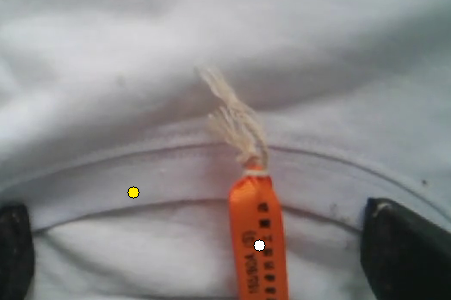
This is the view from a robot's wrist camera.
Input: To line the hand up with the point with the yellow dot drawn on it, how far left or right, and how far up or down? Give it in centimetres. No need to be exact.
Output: Correction is 2 centimetres left and 1 centimetre up.
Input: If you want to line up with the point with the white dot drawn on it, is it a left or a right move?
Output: Right, judging by the image.
